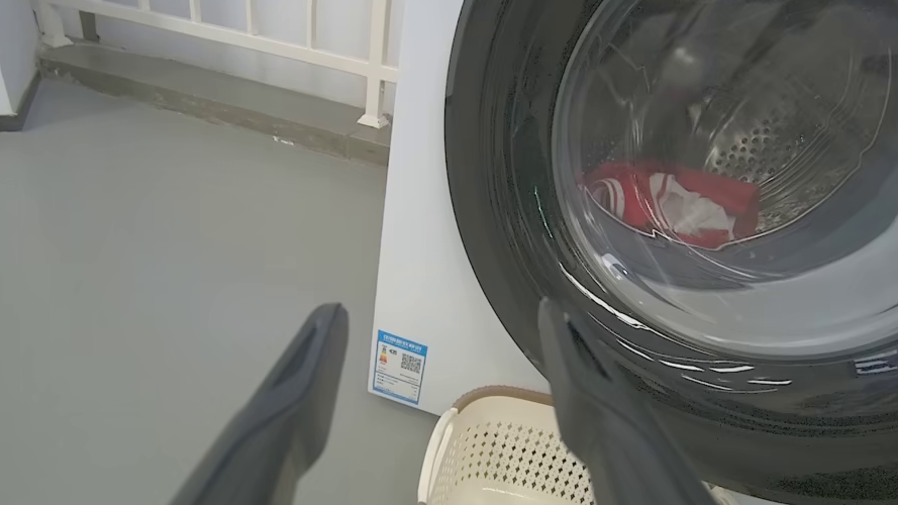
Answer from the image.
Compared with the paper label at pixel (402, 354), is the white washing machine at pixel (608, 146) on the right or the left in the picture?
Right

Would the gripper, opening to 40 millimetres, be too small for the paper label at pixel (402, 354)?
Yes

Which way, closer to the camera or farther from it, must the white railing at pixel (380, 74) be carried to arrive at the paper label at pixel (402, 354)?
Closer

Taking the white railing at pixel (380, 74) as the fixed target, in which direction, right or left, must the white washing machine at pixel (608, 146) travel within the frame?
Left

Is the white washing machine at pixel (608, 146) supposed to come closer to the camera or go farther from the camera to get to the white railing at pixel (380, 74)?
Farther

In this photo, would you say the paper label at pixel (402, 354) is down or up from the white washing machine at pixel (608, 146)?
Down

